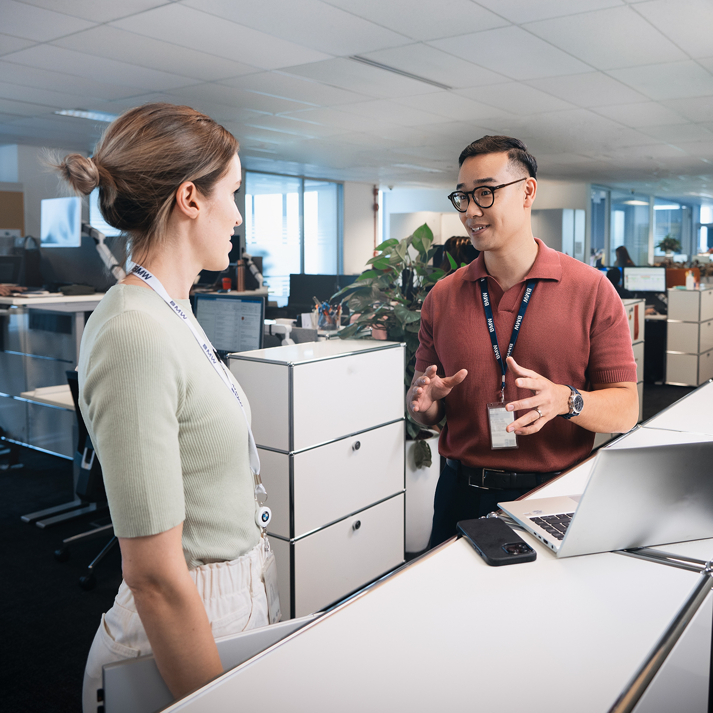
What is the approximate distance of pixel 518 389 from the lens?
61.8 inches

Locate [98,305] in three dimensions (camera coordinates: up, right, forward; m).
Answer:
(0.07, -0.38, 0.94)

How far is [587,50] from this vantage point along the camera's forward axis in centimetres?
421

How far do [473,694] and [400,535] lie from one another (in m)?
2.15

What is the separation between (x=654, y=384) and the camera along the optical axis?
23.5ft

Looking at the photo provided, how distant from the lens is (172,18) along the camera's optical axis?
3.62m

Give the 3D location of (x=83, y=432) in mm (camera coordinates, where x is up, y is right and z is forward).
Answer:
(-349, -1255, 2928)

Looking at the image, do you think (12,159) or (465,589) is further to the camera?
(12,159)

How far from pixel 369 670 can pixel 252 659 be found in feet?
0.49

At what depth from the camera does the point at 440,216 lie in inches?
459

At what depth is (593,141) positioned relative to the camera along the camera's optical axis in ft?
25.1

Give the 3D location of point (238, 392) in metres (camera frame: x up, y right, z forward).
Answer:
(-0.06, -0.20, 1.06)

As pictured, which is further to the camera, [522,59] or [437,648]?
[522,59]

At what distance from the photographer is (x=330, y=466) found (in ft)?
8.04

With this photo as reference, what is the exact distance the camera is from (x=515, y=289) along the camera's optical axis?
64.5 inches

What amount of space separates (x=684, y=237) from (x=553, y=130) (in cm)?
1347

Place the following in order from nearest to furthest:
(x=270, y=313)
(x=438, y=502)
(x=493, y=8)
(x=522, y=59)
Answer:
(x=438, y=502) < (x=493, y=8) < (x=522, y=59) < (x=270, y=313)

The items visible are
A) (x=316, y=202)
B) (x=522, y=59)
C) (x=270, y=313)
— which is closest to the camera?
(x=522, y=59)

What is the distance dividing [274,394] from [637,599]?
5.11 feet

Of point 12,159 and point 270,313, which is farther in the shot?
point 12,159

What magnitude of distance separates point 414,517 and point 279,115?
449 cm

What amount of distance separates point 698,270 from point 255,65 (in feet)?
19.6

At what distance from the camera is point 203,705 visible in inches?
28.7
